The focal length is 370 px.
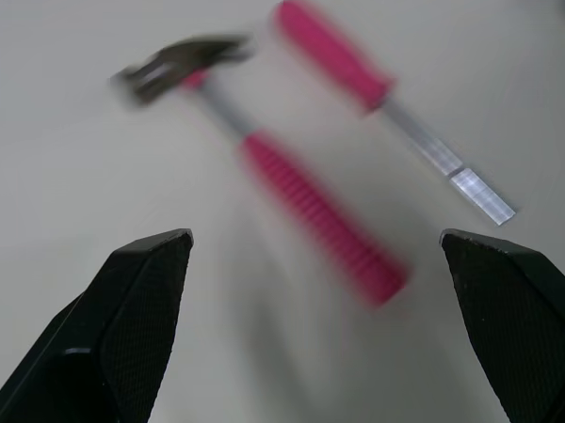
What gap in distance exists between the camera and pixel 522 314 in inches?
2.64

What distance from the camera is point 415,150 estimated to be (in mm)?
181

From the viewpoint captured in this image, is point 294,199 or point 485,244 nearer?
point 485,244

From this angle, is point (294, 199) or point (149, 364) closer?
point (149, 364)

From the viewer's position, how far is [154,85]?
7.82 inches

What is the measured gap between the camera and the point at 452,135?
18.4 centimetres

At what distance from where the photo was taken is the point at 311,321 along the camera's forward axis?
148 mm

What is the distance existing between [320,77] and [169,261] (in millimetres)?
151

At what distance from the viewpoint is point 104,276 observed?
0.066m

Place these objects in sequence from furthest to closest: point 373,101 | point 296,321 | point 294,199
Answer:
point 373,101 > point 294,199 > point 296,321

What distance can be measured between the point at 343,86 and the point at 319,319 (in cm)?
12.1

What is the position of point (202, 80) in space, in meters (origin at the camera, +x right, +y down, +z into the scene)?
(-0.043, -0.071, 0.199)

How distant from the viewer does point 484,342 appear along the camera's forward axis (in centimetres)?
7.9

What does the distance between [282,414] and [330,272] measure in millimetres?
57

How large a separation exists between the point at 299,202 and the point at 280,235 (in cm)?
1.8

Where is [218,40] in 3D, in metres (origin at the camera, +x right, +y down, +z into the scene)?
(-0.035, -0.095, 0.204)

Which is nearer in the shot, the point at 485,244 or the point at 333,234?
the point at 485,244

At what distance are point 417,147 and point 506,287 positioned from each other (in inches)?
4.79

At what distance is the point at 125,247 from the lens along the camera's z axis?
2.97 inches

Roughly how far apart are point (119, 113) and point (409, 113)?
150mm

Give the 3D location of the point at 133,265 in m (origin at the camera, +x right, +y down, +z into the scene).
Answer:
(-0.028, 0.010, 0.069)

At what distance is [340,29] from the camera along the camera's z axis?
0.210 m

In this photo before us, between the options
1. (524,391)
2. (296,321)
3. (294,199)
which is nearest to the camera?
(524,391)
